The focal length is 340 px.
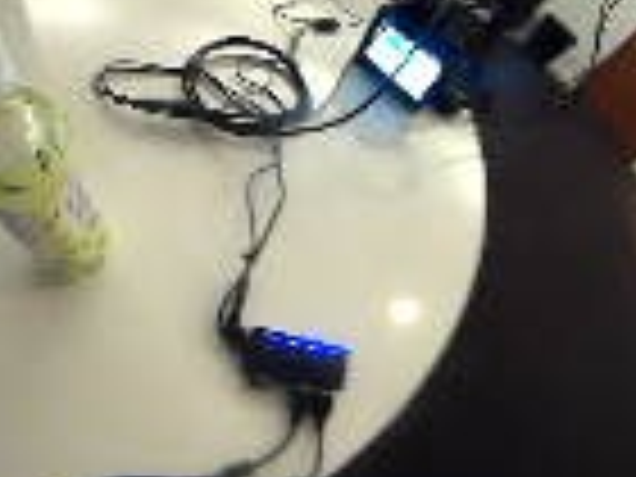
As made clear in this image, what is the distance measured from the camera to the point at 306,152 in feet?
1.268

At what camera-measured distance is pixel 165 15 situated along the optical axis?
0.423 m

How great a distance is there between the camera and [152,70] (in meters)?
0.365

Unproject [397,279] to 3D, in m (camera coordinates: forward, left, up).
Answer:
(0.351, -0.083, -0.042)

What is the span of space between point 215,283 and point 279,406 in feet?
0.391

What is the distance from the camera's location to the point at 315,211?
35.7 cm

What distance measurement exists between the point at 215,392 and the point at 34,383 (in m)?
0.153

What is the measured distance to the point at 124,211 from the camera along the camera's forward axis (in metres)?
0.293

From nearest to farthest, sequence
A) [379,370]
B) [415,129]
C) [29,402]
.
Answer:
[29,402] → [379,370] → [415,129]

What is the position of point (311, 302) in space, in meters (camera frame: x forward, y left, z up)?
(0.313, 0.006, -0.059)

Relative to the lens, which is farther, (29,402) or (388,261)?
(388,261)

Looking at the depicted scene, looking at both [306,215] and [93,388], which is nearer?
[93,388]

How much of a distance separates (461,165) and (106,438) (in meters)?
0.516

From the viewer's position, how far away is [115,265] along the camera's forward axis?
26.9 centimetres

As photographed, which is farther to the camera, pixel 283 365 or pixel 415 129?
pixel 415 129

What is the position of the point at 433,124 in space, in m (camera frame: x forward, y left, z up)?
(0.487, -0.171, 0.170)

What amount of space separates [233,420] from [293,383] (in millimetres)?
57

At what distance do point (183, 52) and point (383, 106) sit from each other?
280mm

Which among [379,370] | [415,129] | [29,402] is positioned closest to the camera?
[29,402]

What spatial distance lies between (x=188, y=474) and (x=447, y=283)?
0.315m

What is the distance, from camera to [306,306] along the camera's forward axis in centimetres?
31.0

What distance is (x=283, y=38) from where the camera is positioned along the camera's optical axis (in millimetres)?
472

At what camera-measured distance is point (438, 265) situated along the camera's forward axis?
0.374 meters
